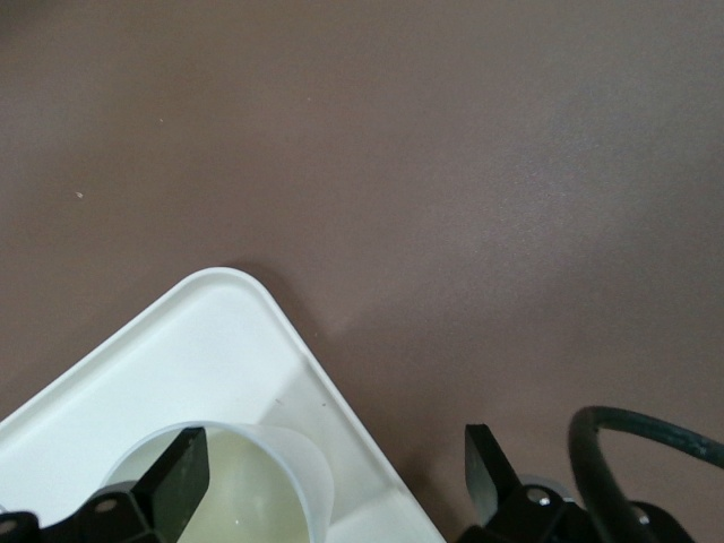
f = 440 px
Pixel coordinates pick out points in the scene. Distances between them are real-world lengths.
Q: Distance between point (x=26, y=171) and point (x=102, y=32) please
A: 9.6 cm.
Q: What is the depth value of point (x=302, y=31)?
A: 25.0 cm.
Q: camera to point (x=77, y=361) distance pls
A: 23.9 cm.
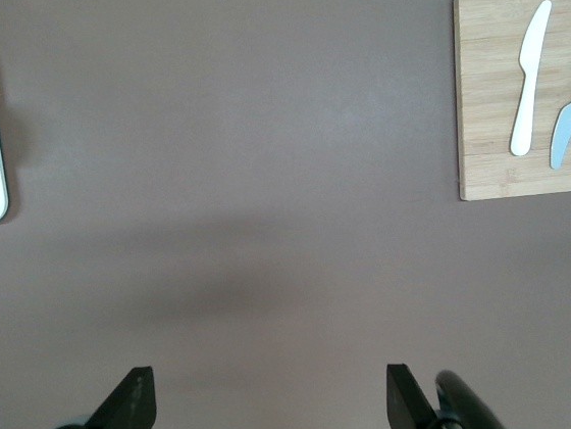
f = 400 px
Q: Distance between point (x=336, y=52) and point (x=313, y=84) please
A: 4.6 cm.
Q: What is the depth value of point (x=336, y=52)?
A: 47.2 cm.
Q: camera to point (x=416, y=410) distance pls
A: 11.3 cm.
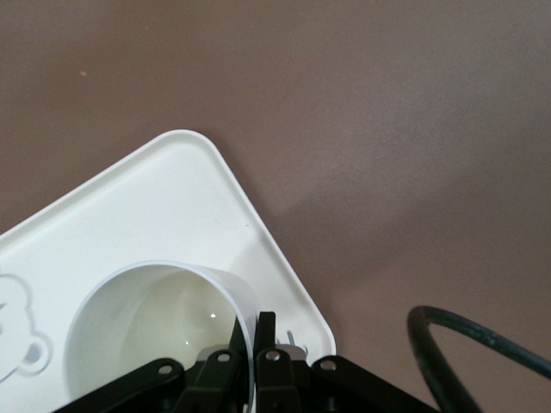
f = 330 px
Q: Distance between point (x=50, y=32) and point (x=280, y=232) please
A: 25.4 cm.
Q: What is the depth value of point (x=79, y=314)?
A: 14.5 cm.
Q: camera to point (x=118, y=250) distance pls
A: 25.7 cm.
